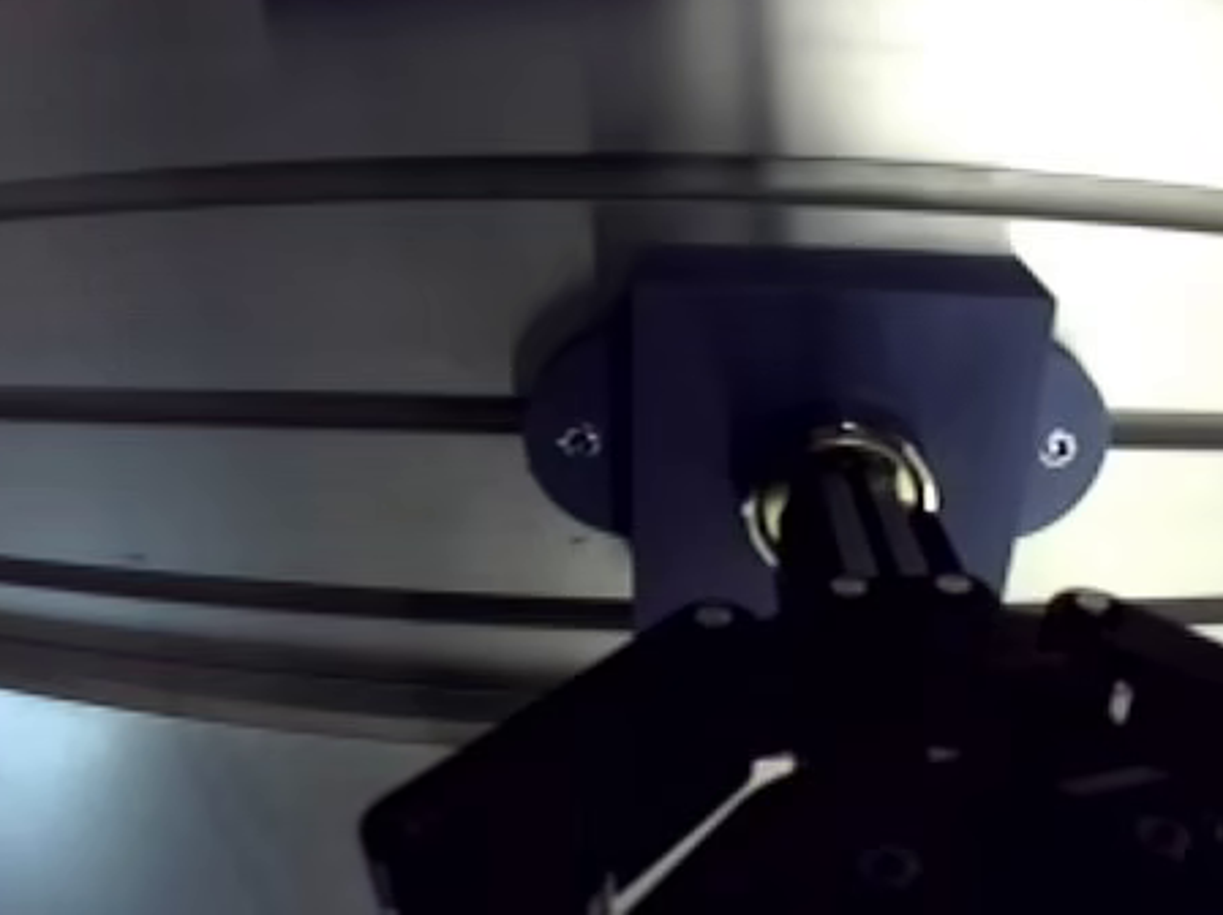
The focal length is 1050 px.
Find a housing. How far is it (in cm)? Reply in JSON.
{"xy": [717, 355], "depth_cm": 18.0}
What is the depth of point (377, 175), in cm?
19.6
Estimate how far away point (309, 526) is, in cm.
22.7
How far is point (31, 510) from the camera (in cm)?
22.9
